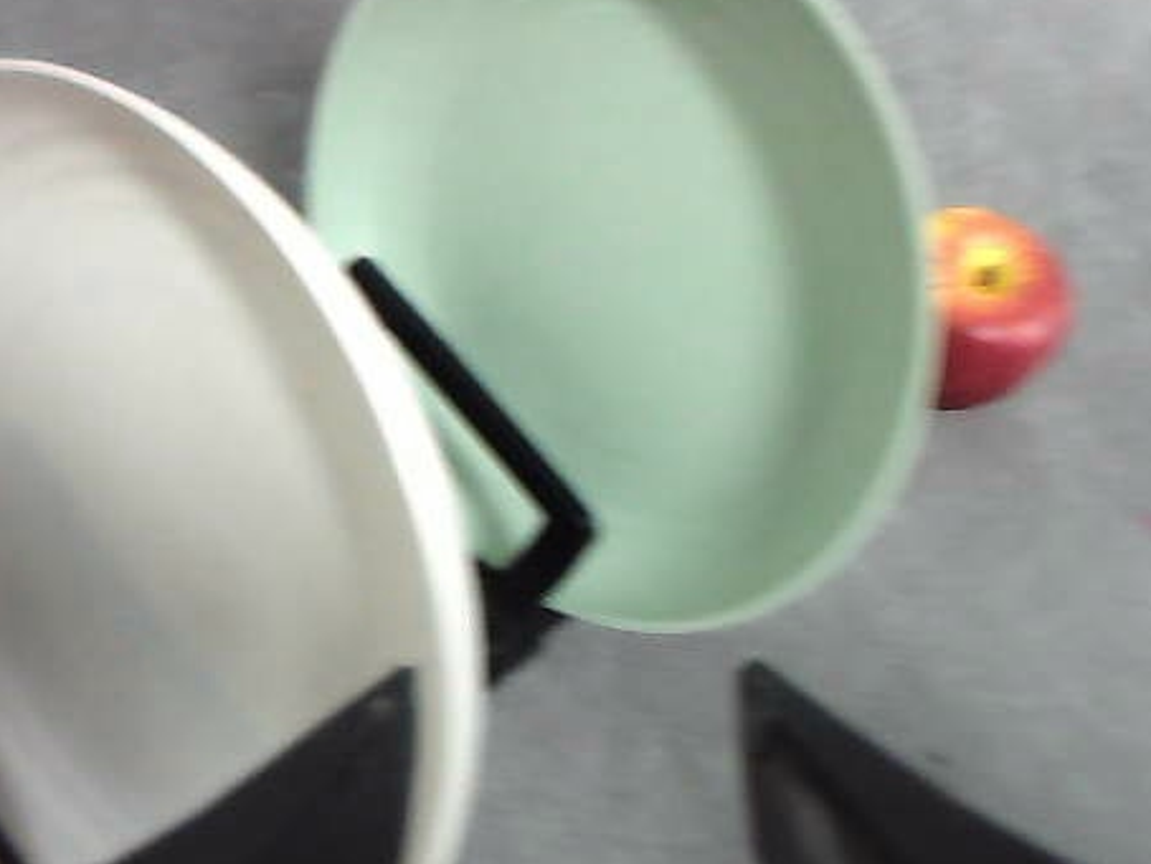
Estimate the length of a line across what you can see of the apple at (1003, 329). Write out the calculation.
True size ≈ 6.9 cm
Edge pixels: (998, 214), (1007, 394)
Apparent size = √((1007 − 998)² + (394 − 214)²) = 180 px
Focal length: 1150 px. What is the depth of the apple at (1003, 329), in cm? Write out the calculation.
Distance from the camera = focal length × true size ÷ apparent size = 1150 × 6.9 ÷ 180 = 44.1 cm
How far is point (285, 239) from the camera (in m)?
0.197
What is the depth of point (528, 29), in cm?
31.3
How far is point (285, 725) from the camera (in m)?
0.243
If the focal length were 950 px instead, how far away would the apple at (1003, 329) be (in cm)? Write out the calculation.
Distance from the camera = focal length × true size ÷ apparent size = 950 × 6.9 ÷ 180 = 36.4 cm
